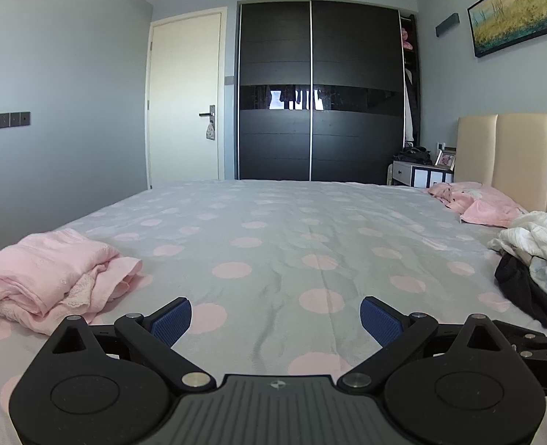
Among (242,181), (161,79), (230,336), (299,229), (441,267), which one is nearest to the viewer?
(230,336)

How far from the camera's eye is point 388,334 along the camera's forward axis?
0.354 feet

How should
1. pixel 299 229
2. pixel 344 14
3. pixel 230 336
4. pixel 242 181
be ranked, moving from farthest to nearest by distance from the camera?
pixel 344 14 > pixel 242 181 > pixel 299 229 > pixel 230 336

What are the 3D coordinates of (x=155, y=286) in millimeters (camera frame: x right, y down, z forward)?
(-202, 107, 429)

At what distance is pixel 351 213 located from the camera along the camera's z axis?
3.056 feet

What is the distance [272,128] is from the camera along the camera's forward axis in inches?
97.00

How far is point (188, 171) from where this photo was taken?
2.60 metres

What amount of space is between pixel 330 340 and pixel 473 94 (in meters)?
1.98

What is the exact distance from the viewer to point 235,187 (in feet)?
4.60

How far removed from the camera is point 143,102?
7.781 ft

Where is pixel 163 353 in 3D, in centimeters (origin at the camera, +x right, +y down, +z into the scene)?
(-3.2, 3.8, 6.9)

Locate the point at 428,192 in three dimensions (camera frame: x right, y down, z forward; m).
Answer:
(0.903, -0.182, 1.414)

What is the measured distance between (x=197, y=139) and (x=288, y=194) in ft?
5.33

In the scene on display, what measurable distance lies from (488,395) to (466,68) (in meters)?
2.22

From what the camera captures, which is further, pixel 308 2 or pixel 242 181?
pixel 308 2

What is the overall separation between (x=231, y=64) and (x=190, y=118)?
0.66 metres

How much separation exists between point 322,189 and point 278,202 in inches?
15.51

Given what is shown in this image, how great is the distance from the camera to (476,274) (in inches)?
18.47

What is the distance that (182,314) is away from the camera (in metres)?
0.12

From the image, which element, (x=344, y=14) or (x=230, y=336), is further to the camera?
(x=344, y=14)

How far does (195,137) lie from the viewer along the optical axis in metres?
2.49

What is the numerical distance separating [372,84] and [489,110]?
1.25 meters
